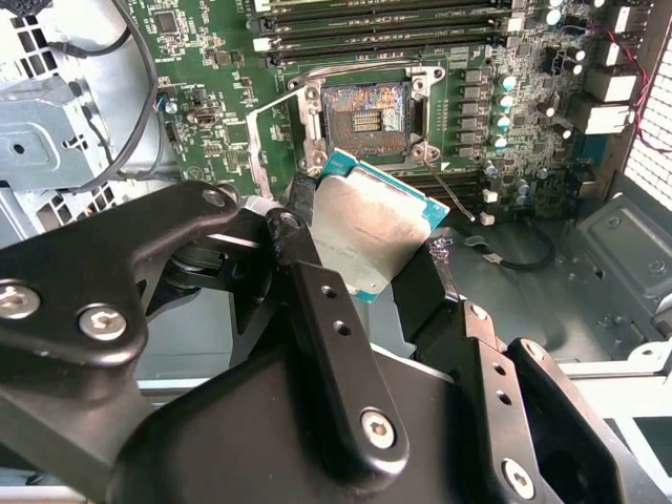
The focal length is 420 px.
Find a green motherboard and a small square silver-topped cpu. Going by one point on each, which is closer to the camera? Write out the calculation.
Green motherboard: pixel (210, 137), depth ≈ 29.9 cm
Small square silver-topped cpu: pixel (362, 237), depth ≈ 14.5 cm
Depths: 14.5 < 29.9
Closer: small square silver-topped cpu
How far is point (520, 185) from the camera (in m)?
0.31
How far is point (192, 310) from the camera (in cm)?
28.6
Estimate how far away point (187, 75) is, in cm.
27.4
